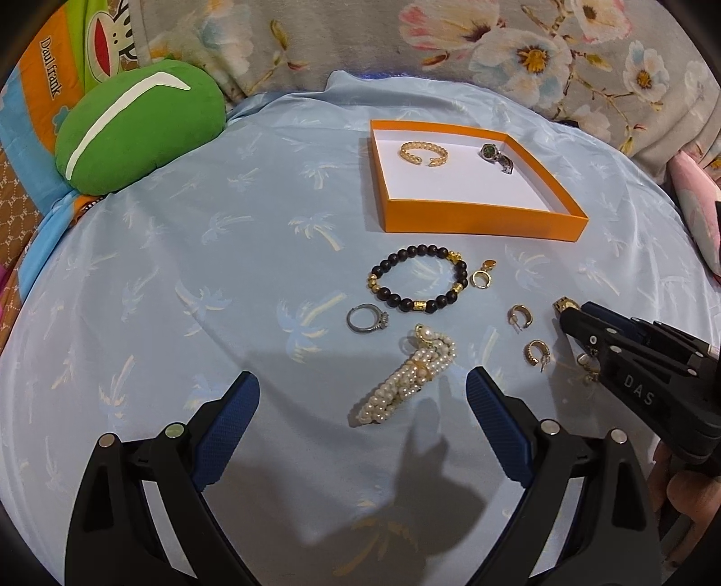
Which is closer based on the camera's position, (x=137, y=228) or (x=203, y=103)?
(x=137, y=228)

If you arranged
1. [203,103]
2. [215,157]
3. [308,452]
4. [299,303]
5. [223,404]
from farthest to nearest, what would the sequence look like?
[203,103]
[215,157]
[299,303]
[308,452]
[223,404]

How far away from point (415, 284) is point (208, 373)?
14.3cm

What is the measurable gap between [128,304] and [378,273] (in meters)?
0.204

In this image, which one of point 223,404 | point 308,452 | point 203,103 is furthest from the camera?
point 203,103

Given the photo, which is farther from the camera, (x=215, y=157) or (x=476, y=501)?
(x=215, y=157)

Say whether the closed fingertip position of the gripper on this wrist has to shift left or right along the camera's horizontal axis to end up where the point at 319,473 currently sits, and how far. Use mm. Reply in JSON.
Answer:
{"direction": "left", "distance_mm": 19}

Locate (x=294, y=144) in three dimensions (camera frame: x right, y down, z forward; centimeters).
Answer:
(-8.5, -19.3, 31.6)

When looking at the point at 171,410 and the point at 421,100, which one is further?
the point at 421,100

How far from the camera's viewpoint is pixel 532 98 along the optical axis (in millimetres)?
384

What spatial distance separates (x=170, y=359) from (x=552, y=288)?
0.281 metres

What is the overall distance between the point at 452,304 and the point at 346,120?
1.160ft

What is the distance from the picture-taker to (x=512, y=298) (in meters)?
0.176

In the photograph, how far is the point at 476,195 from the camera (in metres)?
0.258

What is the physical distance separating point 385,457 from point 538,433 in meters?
0.077

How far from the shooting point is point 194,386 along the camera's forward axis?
134 mm

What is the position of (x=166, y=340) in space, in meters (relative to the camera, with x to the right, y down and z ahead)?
(-0.130, 0.032, 0.152)

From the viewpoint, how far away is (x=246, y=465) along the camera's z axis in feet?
0.361

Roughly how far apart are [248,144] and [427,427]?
388mm

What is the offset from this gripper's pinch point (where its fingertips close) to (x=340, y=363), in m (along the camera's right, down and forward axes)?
(-0.011, 0.004, 0.018)

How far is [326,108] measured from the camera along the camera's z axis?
15.07 inches

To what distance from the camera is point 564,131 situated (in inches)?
14.64

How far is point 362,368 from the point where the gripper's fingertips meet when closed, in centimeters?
1.7

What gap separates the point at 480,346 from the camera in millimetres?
154

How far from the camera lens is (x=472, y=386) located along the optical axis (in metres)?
0.105

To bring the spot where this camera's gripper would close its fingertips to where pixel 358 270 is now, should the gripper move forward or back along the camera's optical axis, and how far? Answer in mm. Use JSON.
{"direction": "forward", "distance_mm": 60}

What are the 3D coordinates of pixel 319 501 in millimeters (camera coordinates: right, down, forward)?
(-19, 98, 102)
